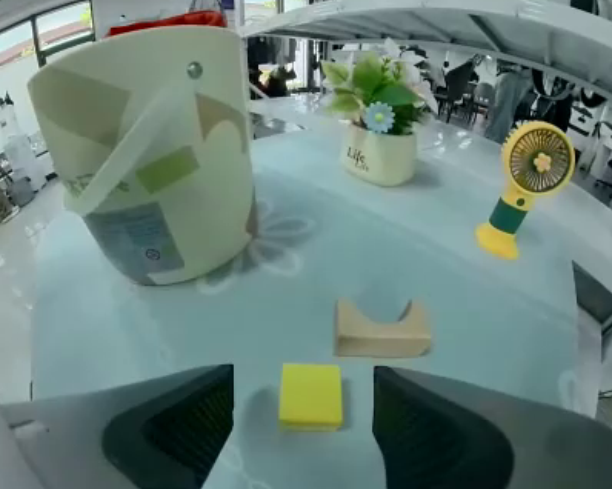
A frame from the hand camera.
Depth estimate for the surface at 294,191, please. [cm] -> 31.8 centimetres
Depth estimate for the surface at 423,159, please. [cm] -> 46.0 centimetres
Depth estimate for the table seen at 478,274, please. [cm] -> 19.9 centimetres
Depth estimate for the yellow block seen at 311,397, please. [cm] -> 10.3 centimetres
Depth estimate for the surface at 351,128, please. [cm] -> 33.3 centimetres
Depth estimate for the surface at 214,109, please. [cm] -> 13.8 centimetres
